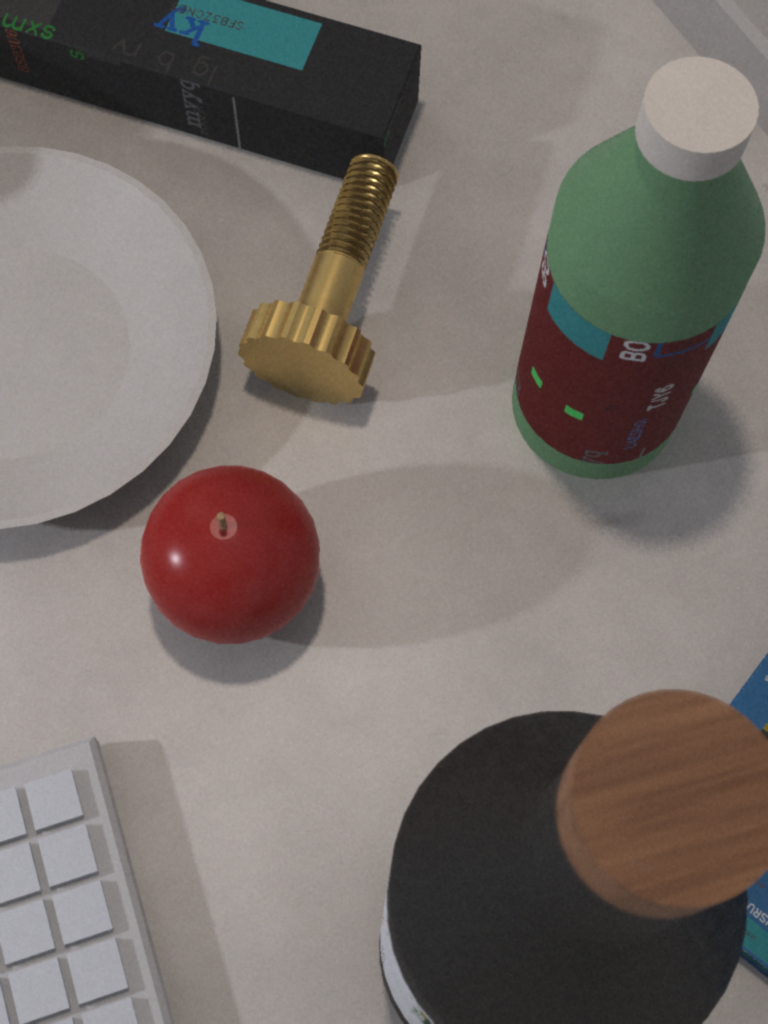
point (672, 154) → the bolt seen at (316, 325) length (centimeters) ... 16.6
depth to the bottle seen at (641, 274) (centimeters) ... 41.5
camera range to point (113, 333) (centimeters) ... 55.6
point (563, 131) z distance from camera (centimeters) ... 59.6
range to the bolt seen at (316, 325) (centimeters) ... 51.0
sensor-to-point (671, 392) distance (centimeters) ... 47.9
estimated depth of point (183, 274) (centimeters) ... 54.9
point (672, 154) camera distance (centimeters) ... 38.0
